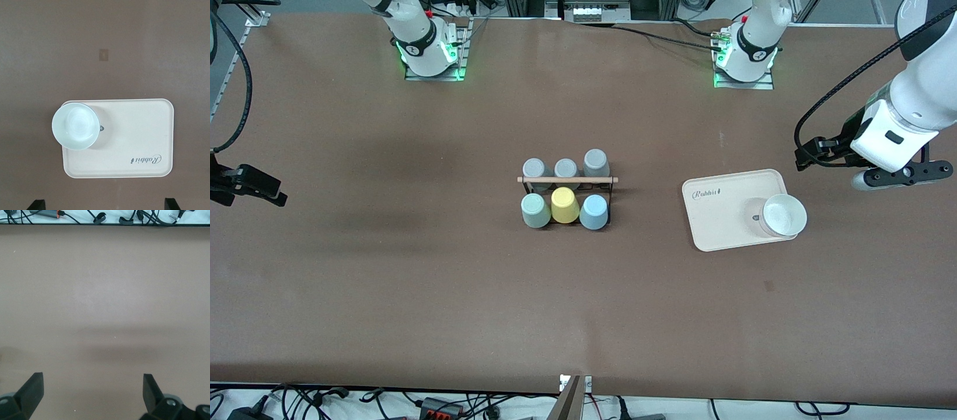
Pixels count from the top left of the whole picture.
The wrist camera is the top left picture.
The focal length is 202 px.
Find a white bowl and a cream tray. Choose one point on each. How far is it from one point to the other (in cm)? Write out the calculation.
White bowl: pixel (76, 125), depth ≈ 53.6 cm
Cream tray: pixel (127, 150), depth ≈ 56.5 cm
Offset in the image plane ≈ 15.5 cm
Depth offset = 56.5 - 53.6 = 2.9 cm
Straight-line distance = √(offset in the image plane² + depth offset²) = √(15.5² + 2.9²) = 15.8 cm
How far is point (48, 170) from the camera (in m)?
0.581
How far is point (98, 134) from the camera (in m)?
0.514
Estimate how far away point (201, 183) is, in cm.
58.0
